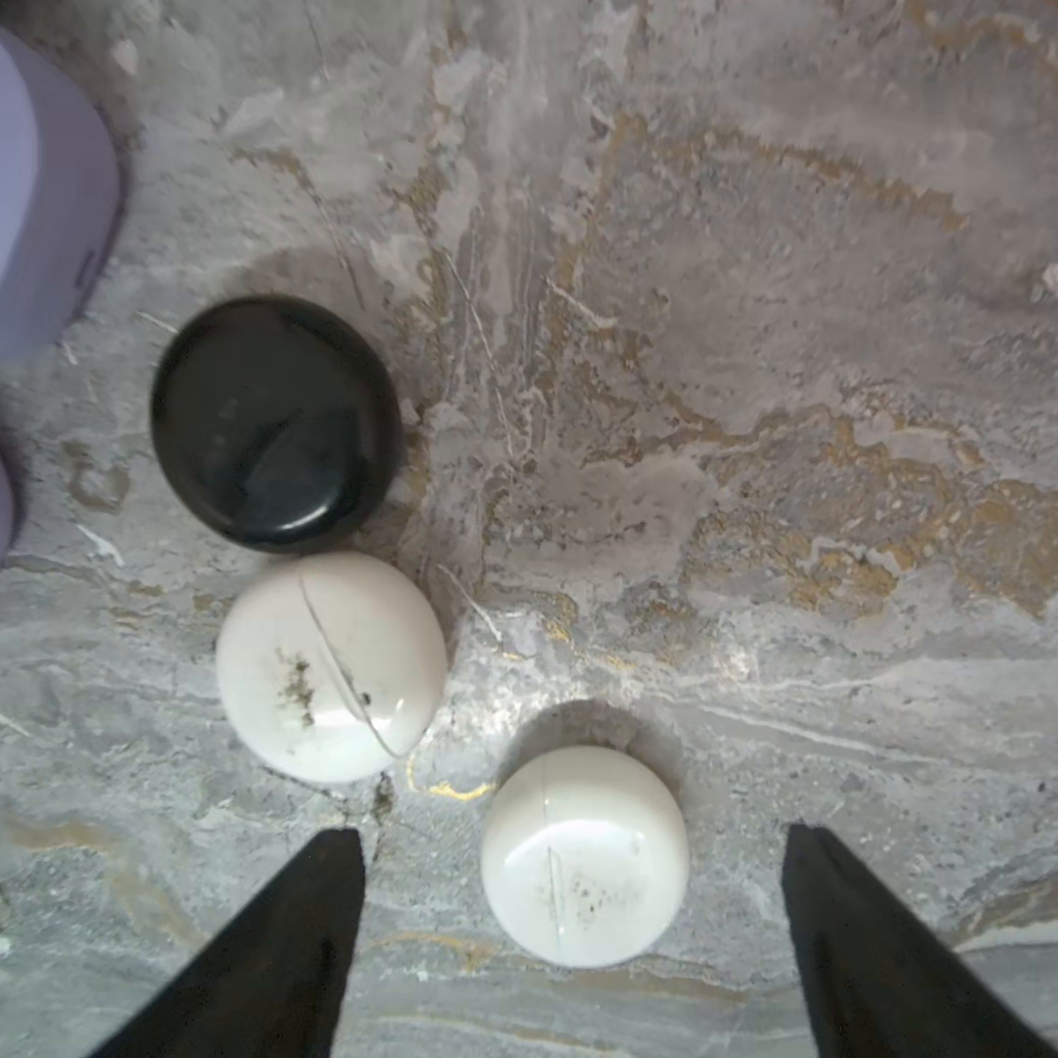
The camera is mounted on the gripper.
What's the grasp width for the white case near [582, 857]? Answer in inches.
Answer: 1.9 in
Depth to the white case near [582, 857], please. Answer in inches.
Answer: 5.2 in
